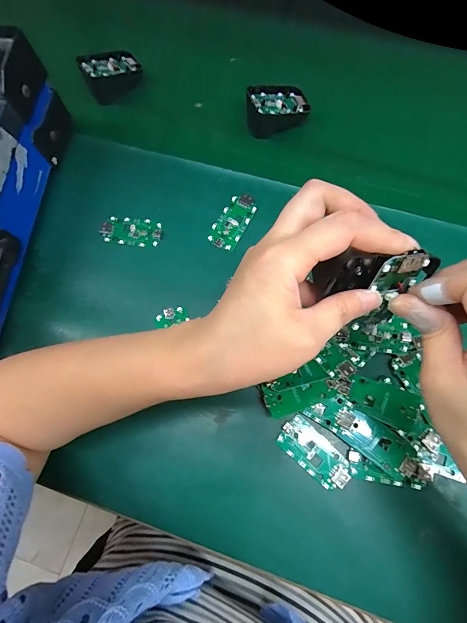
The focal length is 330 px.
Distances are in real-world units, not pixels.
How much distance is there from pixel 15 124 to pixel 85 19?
85.1 centimetres

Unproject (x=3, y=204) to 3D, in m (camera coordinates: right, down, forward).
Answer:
(-0.208, -0.097, 0.303)

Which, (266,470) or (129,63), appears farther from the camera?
(129,63)

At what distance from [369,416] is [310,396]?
5.1 cm

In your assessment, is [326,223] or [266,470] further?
[266,470]

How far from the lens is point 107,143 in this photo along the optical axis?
38.1 centimetres

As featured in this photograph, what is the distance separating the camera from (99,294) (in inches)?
13.30

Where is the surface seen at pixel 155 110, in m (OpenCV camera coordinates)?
(-0.284, -0.732, 1.220)

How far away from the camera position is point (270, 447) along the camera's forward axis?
285mm

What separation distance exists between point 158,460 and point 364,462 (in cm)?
17.4

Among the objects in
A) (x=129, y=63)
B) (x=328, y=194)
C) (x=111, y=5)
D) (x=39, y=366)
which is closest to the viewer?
(x=328, y=194)

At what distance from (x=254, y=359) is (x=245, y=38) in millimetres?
1542

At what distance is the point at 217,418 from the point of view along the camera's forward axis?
29.4 centimetres

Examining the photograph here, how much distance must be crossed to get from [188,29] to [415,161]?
897 mm

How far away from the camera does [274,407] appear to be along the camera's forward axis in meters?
0.281

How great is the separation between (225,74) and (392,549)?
1.538m

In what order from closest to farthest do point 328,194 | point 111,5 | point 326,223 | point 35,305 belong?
point 326,223 < point 328,194 < point 35,305 < point 111,5

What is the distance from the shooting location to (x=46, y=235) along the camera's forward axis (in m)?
0.353

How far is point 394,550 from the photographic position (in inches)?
10.33

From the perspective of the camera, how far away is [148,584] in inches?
8.00

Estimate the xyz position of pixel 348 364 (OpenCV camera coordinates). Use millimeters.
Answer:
(97, 44, 283)

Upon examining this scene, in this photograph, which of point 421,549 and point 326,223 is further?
point 421,549

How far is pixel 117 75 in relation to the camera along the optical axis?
1.310 feet
